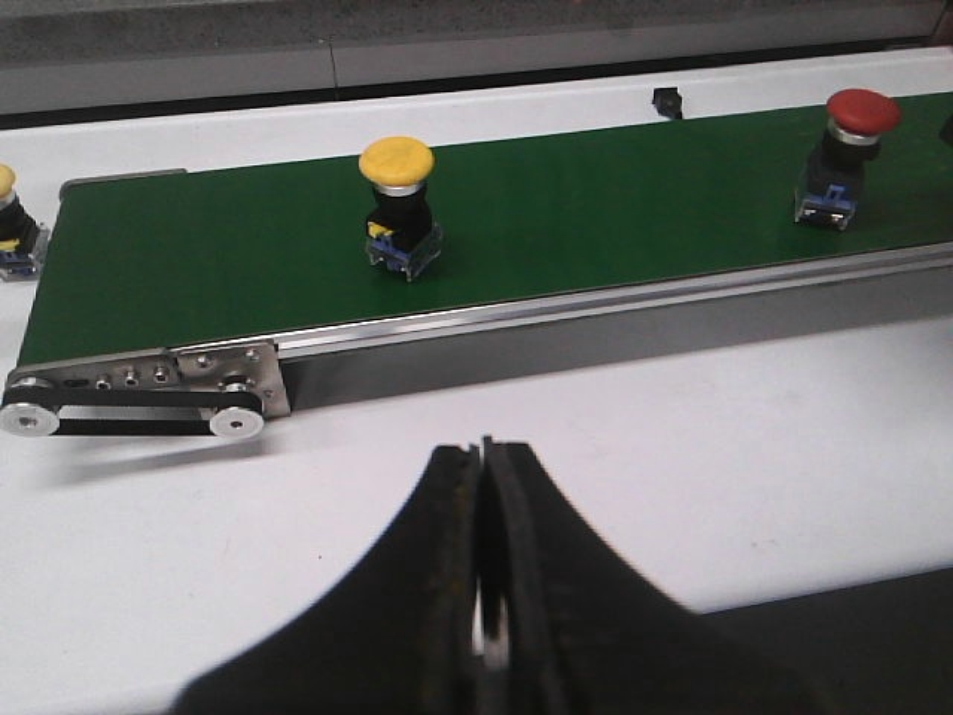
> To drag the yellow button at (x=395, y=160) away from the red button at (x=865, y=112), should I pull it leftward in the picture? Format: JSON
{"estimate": "yes"}
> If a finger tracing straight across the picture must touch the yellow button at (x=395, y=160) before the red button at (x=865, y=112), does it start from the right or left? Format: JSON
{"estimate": "left"}
